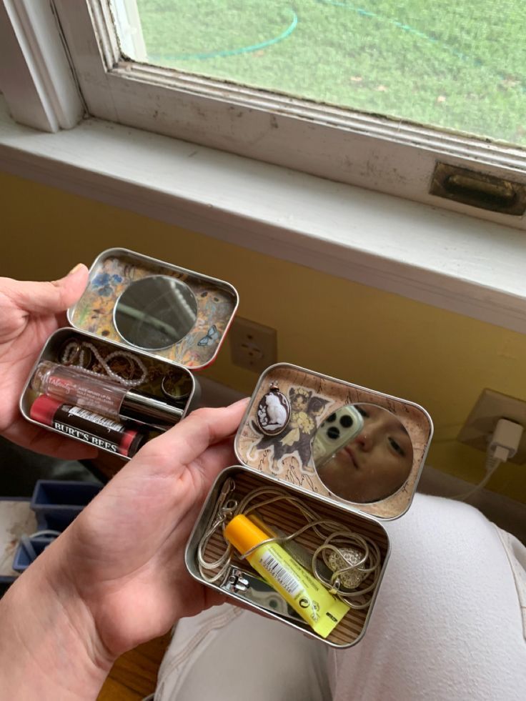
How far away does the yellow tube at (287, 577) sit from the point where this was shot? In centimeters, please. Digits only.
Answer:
40.5
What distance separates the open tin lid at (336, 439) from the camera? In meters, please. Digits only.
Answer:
0.434
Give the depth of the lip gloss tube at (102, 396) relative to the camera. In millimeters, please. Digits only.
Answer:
455
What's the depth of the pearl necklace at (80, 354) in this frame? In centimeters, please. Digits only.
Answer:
47.5
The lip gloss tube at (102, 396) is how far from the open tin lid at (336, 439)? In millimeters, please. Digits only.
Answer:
129
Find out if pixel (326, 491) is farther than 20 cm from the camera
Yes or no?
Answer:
yes
